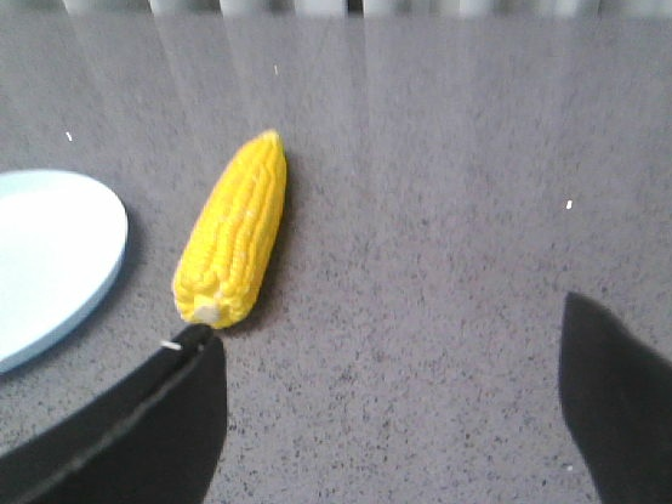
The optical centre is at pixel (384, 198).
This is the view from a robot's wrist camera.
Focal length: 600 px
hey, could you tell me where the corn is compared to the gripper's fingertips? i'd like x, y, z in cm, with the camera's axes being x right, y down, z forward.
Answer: [-9.4, 1.0, 21.7]
